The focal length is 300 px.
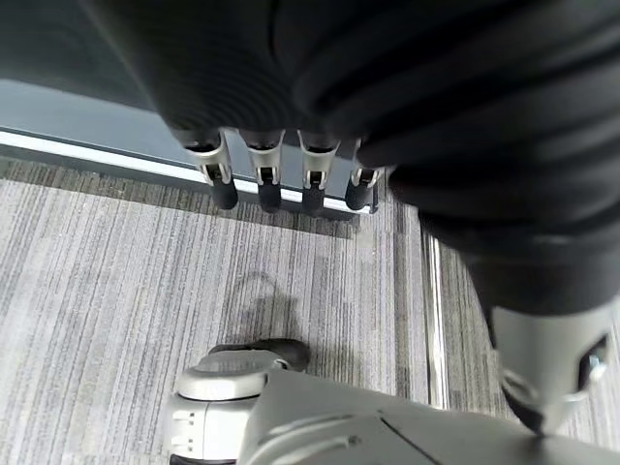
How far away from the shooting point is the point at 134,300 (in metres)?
0.539

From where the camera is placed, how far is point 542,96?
0.045 meters

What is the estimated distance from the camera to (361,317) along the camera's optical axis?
623 mm

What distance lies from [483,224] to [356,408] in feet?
0.529

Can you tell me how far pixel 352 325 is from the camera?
61.4 centimetres

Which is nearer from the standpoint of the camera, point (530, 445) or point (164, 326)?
point (530, 445)

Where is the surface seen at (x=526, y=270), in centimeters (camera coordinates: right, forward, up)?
(4.3, 6.2, -0.4)

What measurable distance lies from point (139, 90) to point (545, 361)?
586 mm

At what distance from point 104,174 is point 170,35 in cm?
64.6

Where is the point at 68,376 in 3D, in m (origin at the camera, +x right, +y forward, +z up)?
(-0.406, 0.497, -0.207)

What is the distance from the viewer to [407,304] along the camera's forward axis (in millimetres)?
651

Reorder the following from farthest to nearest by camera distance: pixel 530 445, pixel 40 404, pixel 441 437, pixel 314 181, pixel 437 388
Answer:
pixel 437 388 → pixel 40 404 → pixel 314 181 → pixel 441 437 → pixel 530 445

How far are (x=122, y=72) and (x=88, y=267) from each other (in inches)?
13.01

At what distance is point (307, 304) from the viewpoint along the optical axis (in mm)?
603

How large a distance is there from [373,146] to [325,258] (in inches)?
22.34

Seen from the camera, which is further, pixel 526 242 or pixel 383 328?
pixel 383 328

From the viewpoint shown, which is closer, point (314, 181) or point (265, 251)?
point (314, 181)

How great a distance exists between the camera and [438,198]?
2.49 inches

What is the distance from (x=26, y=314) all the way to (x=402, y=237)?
0.715 metres

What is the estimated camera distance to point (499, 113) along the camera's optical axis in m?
0.049

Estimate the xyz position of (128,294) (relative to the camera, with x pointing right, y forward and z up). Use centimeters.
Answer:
(-33.2, 53.9, -7.9)

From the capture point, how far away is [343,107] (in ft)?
0.209

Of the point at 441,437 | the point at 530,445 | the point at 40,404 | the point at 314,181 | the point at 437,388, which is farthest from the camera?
the point at 437,388
